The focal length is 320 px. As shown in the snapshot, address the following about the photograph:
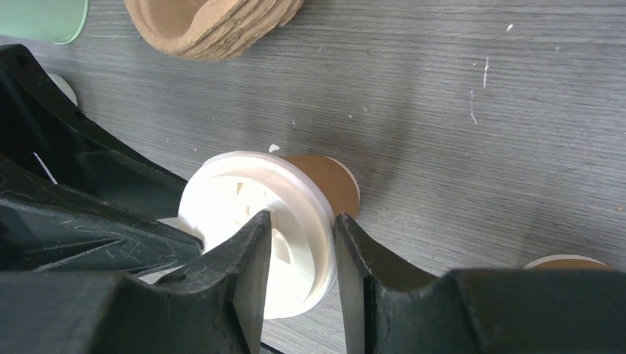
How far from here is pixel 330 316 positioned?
26.8cm

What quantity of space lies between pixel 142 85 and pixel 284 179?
233mm

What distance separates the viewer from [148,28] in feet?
0.600

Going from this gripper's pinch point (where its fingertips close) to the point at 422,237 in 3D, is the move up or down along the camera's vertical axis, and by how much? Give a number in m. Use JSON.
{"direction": "down", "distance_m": 0.021}

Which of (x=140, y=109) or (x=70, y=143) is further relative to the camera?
(x=140, y=109)

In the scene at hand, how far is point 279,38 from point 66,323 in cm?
23.4

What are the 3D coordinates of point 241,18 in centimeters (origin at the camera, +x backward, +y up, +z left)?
(-16.4, 8.4, 3.5)

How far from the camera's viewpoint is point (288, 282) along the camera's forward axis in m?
0.145

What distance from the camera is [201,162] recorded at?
0.290 metres

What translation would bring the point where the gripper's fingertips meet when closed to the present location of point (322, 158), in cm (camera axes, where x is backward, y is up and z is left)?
(-7.4, 3.3, -1.3)

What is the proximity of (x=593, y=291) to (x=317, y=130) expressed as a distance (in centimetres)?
21.0

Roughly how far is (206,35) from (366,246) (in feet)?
0.457

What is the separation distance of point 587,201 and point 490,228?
0.051 meters

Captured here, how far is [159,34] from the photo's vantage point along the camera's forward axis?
181 millimetres

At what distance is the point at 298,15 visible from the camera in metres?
0.223

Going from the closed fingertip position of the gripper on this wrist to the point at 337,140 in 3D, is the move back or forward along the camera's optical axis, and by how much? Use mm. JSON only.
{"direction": "forward", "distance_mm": 81}

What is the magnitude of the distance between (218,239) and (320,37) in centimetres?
15.2

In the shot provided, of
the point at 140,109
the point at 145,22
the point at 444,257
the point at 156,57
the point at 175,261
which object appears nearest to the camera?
the point at 175,261

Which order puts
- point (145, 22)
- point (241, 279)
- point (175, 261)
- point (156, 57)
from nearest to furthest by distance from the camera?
point (241, 279) < point (175, 261) < point (145, 22) < point (156, 57)

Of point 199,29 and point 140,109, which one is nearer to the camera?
point 199,29

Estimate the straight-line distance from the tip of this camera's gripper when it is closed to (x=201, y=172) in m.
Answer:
0.054

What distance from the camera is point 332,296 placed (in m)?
0.263

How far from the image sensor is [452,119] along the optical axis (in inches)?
7.73

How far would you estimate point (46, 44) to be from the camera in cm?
34.7

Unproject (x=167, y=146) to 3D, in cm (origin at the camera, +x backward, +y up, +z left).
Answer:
(-30.3, 3.3, 13.4)

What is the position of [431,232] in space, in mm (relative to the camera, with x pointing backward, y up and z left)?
(-217, -35, -83)

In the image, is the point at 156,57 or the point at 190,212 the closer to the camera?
the point at 190,212
